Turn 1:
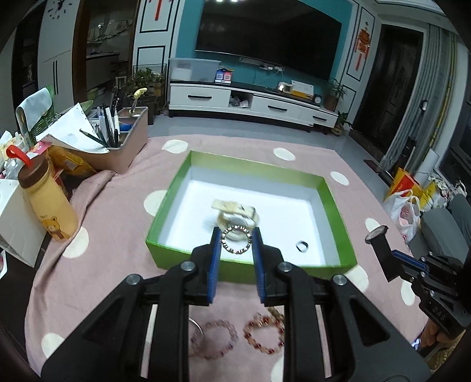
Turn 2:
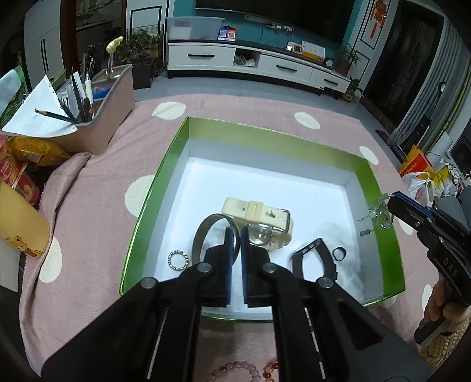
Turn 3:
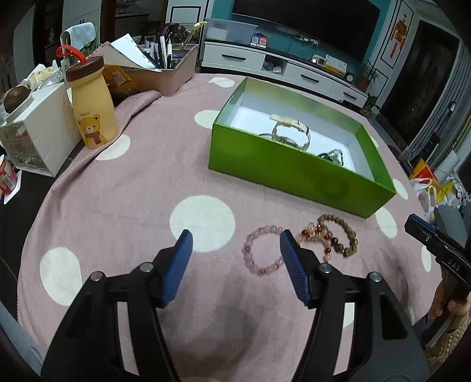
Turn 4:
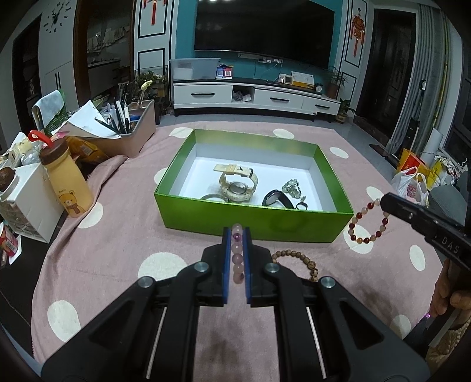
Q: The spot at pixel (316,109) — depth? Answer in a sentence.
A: That's 194.5 cm.
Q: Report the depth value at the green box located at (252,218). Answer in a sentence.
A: I'd say 22.9 cm.
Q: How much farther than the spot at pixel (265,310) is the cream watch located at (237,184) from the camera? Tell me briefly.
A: 14.5 cm, approximately.
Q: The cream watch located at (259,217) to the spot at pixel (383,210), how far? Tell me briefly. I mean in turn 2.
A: About 12.9 cm apart.
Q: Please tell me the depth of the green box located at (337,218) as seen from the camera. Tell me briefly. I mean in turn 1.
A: 27.1 cm, roughly.
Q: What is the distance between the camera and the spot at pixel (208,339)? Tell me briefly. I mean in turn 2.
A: 13.1 cm or so.
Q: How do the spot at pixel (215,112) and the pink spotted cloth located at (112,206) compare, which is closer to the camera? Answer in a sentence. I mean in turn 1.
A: The pink spotted cloth located at (112,206) is the nearer one.
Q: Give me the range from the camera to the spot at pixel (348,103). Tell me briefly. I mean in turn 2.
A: About 194.2 cm.
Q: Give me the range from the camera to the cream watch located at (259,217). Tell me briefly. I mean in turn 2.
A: Approximately 15.9 cm.
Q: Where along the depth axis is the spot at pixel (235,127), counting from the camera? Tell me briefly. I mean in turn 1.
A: Approximately 173.7 cm.
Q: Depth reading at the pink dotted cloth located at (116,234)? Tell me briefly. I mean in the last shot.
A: 23.7 cm.
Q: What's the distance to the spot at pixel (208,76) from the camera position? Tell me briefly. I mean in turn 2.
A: Somewhere near 149.4 cm.
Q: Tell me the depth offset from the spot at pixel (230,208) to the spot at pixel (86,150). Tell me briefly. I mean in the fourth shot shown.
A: 7.3 cm behind.
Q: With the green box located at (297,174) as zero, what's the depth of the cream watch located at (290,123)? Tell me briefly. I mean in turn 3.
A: By about 4.0 cm.
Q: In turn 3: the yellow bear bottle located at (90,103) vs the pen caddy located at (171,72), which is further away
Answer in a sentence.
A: The pen caddy is deeper.
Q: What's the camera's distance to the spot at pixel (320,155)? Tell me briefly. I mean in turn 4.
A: Maybe 34.9 cm.
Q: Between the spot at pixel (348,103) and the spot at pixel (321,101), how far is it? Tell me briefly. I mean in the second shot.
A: roughly 68.6 cm
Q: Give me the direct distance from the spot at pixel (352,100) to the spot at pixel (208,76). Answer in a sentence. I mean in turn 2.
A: My estimate is 212.9 cm.
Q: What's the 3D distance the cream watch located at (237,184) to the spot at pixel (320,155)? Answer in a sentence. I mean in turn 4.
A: That's roughly 18.8 cm.
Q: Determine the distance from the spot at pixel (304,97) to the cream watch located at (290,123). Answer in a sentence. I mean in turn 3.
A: They're about 11.9 cm apart.
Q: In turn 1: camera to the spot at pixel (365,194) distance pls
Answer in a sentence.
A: I'd estimate 47.2 cm.
